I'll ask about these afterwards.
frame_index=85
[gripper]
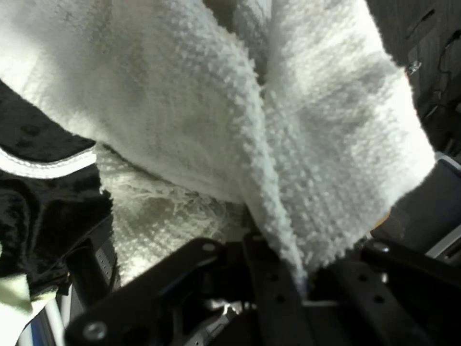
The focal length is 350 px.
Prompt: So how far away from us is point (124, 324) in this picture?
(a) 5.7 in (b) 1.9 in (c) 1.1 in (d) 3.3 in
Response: d

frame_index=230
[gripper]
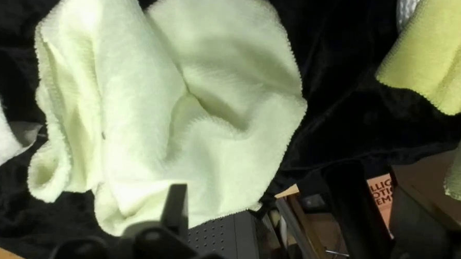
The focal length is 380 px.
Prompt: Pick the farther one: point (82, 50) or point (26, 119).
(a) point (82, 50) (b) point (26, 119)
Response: b

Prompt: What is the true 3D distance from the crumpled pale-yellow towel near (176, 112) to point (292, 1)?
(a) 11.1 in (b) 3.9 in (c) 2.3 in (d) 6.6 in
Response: b

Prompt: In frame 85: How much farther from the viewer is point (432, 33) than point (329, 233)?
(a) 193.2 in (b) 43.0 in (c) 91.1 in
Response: c

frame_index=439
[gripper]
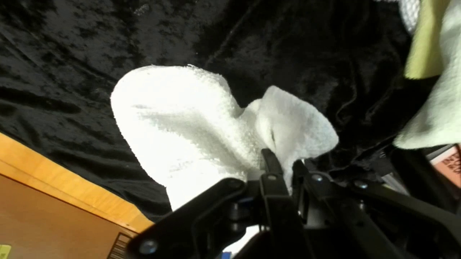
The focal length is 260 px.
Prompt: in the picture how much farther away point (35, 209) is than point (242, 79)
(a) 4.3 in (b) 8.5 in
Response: a

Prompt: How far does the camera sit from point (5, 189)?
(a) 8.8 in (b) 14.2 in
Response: b

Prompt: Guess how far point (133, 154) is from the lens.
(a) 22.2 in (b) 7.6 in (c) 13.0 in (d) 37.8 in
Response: c

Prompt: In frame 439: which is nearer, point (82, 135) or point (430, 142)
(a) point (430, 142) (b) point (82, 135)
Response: a

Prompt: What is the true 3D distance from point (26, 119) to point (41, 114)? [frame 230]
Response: 0.5 in

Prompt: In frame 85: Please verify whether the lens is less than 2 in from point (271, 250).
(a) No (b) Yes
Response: a

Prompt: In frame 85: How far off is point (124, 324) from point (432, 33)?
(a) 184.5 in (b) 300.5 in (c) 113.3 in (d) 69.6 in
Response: c

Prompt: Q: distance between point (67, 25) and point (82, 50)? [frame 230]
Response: 0.6 in

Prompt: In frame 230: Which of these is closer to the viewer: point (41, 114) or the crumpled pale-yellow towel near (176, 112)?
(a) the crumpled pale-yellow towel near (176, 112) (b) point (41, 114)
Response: a

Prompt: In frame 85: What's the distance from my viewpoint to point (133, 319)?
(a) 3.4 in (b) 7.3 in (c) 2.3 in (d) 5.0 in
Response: a

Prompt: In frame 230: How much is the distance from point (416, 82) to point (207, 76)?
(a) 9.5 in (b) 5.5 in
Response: b

